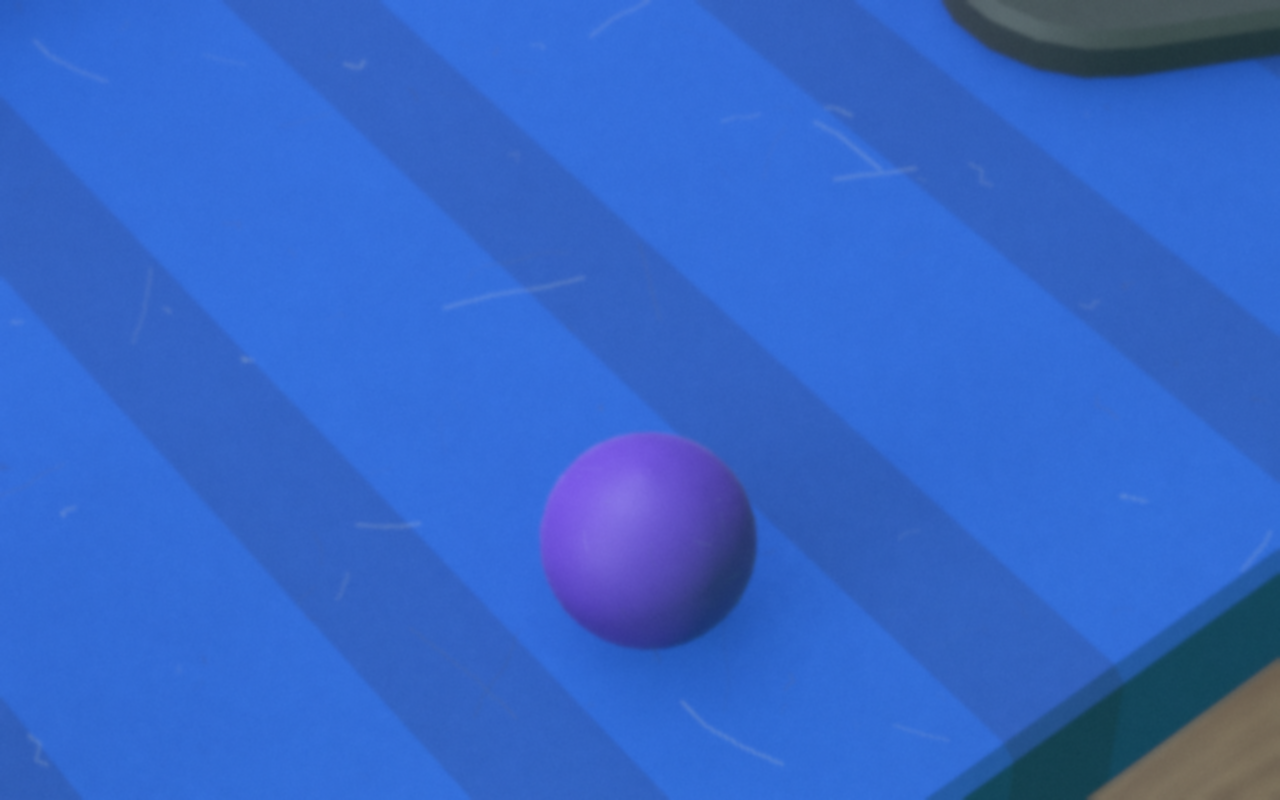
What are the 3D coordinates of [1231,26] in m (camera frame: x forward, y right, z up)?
(0.458, 0.089, 0.056)

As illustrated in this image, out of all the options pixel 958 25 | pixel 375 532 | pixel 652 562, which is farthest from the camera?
pixel 958 25

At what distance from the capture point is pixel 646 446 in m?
0.383

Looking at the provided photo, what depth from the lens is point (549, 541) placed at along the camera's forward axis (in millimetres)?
384

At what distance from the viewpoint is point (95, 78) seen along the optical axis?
0.469m

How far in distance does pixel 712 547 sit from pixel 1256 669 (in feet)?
0.292

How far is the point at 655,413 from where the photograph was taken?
0.422 meters

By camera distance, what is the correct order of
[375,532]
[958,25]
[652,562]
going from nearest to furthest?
[652,562] < [375,532] < [958,25]

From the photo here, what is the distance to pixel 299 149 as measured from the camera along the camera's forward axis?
0.458 metres

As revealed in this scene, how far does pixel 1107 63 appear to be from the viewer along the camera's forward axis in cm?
45.9

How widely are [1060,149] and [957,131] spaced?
0.051 ft

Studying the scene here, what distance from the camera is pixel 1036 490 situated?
0.412m

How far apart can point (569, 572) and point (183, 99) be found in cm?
12.4

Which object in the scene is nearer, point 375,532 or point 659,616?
point 659,616

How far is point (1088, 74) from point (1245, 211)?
0.034 metres

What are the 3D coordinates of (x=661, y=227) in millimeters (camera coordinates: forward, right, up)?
(446, 3, 25)

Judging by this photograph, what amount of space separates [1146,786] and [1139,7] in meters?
0.863

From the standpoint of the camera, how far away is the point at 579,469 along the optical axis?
1.261 ft

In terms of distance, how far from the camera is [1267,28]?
45.8 cm

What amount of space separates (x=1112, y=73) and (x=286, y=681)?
0.160 meters

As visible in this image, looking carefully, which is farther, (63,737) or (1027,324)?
(1027,324)

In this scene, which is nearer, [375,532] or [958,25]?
[375,532]

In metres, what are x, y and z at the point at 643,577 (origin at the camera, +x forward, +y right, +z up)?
(0.377, 0.000, -0.022)
